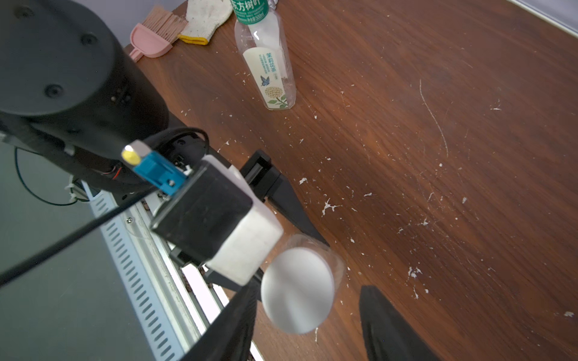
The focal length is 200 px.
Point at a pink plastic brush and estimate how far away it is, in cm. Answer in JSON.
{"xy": [155, 34], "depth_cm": 46.0}
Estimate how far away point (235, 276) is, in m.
0.090
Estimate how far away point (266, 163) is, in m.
0.180
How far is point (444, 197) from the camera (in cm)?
31.4
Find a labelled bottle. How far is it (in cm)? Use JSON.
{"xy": [259, 34], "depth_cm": 25.3}
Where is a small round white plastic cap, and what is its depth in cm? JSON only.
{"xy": [308, 295], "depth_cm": 10.6}
